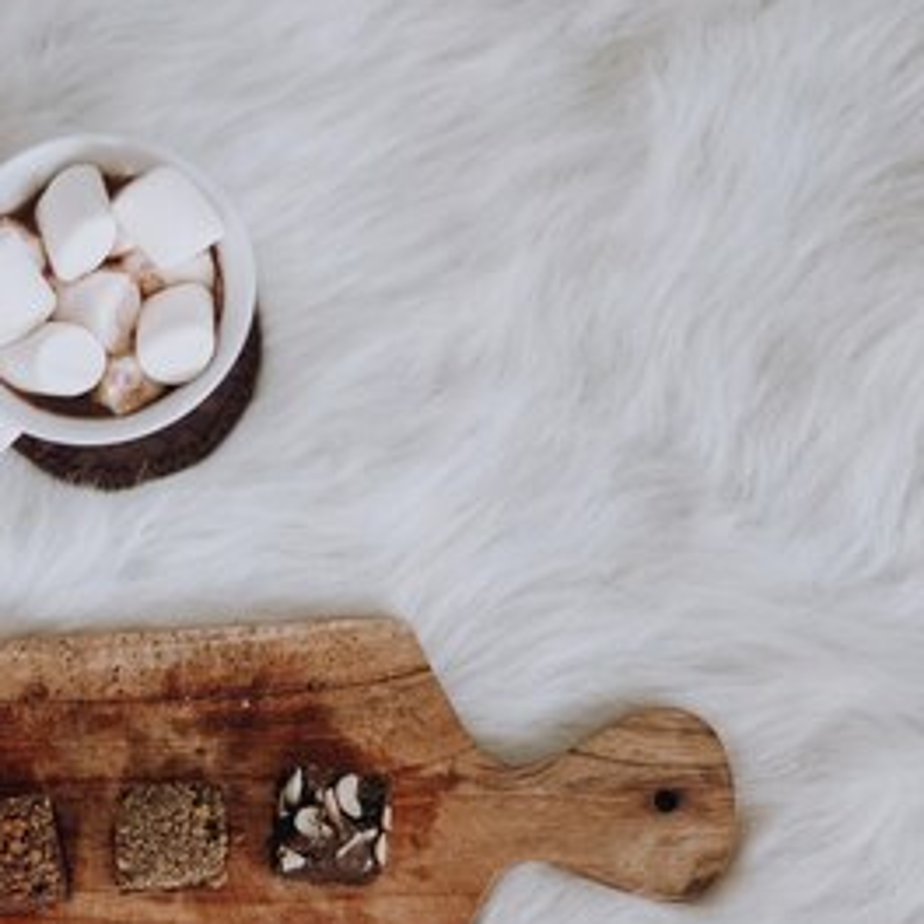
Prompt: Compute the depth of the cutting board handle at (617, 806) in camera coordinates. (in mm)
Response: 863 millimetres.

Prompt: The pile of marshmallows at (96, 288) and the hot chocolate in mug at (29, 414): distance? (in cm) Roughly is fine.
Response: Straight line: 4 centimetres.

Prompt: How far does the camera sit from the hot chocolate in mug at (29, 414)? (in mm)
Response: It's roughly 820 millimetres from the lens.

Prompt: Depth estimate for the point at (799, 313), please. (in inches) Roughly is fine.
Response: It's about 34 inches away.

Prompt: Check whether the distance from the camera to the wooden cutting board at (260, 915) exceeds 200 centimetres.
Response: No.

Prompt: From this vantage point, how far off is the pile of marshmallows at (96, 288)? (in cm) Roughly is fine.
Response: Close to 81 centimetres.

